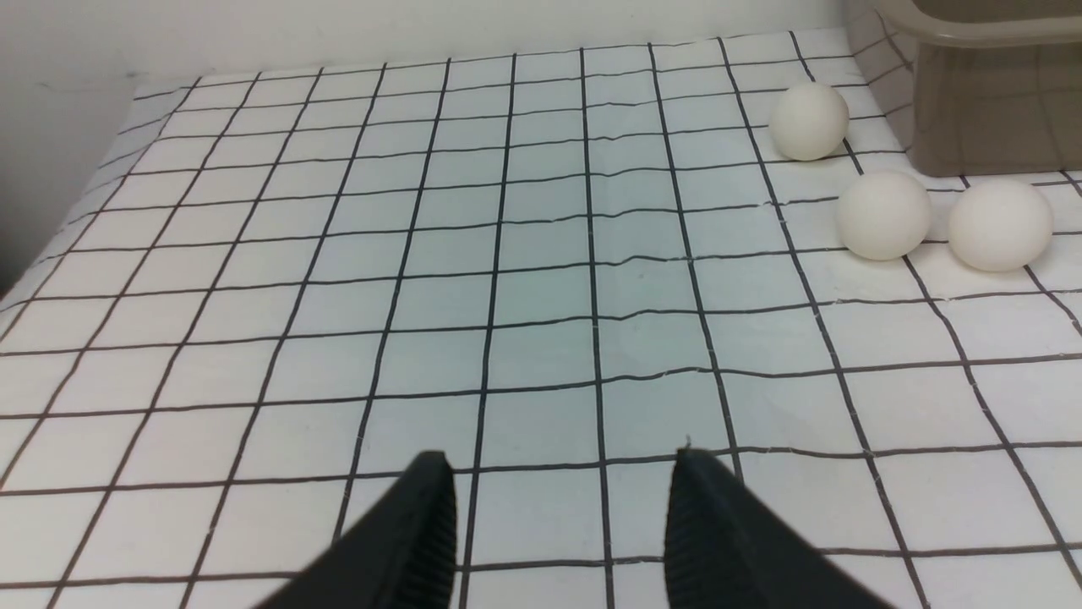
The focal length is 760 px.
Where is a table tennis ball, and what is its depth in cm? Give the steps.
Location: (809, 119)
Edges: (797, 159), (821, 84)
Apparent span = √((821 − 797)² + (159 − 84)²) = 79 px
Real span ≈ 3.9 cm
Distance = focal length × real span ÷ apparent span = 760 × 3.9 ÷ 79 = 37.5 cm
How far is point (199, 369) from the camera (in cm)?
33.4
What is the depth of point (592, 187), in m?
0.41
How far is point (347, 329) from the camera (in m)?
0.34
